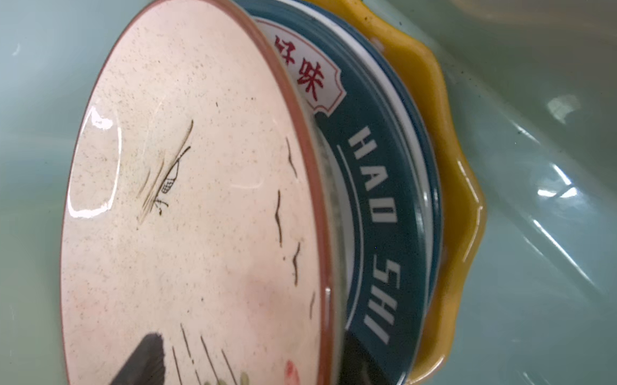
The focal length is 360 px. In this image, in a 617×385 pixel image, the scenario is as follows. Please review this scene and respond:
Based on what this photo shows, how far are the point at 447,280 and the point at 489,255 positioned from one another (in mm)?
28

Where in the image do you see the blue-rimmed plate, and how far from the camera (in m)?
[372,197], 0.123 m

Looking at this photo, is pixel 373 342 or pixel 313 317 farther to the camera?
pixel 373 342

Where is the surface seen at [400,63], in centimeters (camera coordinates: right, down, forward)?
(3.3, -4.5, 13.7)

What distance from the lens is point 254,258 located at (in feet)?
0.393

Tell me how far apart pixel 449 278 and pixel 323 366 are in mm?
85

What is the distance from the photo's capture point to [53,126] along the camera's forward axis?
0.636 ft

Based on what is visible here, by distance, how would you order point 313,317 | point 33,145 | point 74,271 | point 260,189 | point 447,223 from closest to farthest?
point 313,317 → point 260,189 → point 447,223 → point 74,271 → point 33,145

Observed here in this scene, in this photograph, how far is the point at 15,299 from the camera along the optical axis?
167 millimetres

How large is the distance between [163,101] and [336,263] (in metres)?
0.103

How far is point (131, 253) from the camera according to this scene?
16.0cm

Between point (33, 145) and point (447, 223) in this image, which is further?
point (33, 145)

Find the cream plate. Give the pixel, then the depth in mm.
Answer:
(189, 202), 139 mm

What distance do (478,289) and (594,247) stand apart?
0.039 metres

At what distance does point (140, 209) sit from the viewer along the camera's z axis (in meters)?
0.156

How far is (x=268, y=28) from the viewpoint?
13.6cm

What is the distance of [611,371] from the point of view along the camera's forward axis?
14.7cm

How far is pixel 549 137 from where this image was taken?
0.475ft

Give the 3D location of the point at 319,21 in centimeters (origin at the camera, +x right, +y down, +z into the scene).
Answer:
(0.4, -6.0, 13.1)
